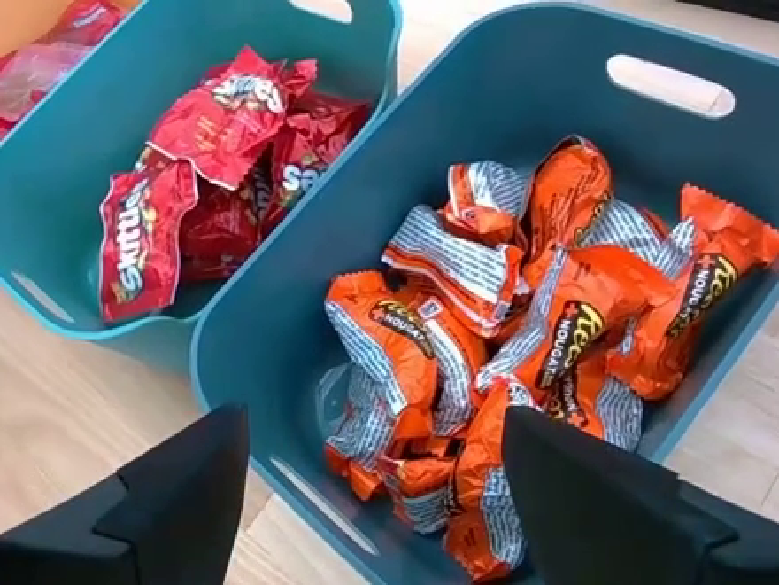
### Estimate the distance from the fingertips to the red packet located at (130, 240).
About 19.7 cm from the red packet located at (130, 240).

